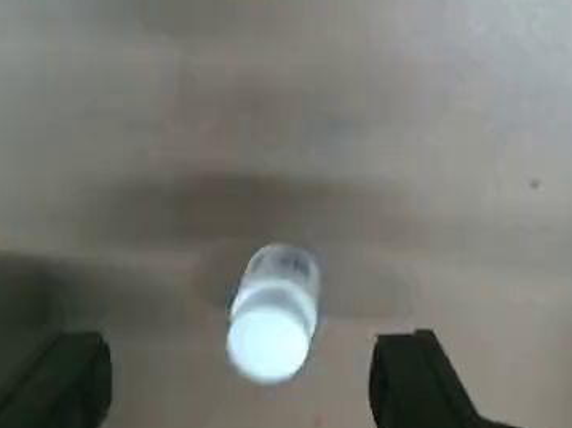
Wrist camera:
Before I do anything, I need to know how wide the bottle is. Answer: 3.4 centimeters
